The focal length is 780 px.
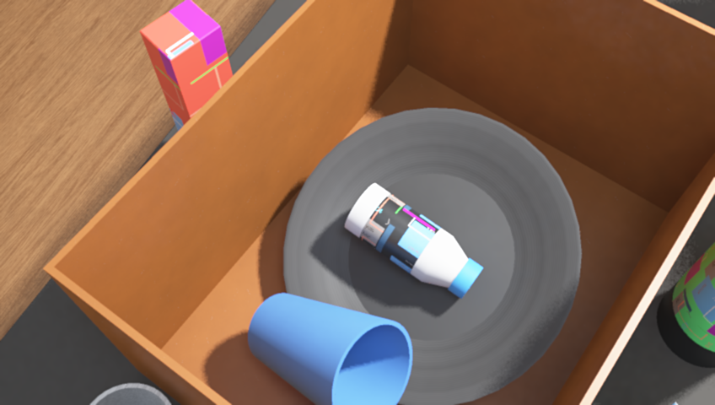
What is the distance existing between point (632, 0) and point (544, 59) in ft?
0.376

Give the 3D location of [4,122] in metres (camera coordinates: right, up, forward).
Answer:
(-0.798, 0.180, 1.762)

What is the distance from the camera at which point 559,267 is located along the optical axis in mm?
601

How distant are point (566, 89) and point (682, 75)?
0.368 ft

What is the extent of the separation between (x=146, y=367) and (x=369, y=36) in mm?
329

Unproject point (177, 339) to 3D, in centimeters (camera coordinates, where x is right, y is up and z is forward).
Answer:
(-15.4, -11.7, 66.6)

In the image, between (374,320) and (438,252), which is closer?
(374,320)

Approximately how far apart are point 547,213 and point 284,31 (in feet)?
0.814

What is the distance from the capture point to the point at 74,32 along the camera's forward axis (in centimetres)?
188.2

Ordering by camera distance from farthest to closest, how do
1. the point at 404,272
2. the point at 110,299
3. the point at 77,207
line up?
1. the point at 77,207
2. the point at 404,272
3. the point at 110,299

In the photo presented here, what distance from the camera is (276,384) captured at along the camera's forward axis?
64.7 centimetres

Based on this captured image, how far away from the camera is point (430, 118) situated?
25.71 inches

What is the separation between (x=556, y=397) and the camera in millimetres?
630

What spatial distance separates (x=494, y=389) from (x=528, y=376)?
0.072 metres

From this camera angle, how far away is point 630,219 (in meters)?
0.716

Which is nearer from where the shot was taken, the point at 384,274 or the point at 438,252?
the point at 438,252

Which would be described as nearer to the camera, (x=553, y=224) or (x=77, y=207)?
(x=553, y=224)

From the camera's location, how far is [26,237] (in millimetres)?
1629

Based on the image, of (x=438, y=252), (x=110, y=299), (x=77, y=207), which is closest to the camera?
(x=110, y=299)

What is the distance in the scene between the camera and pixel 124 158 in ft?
5.632

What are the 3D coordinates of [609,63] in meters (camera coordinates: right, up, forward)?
(0.201, 0.111, 0.623)

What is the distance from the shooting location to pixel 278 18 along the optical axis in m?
0.833

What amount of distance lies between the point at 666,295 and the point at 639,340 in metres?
0.045
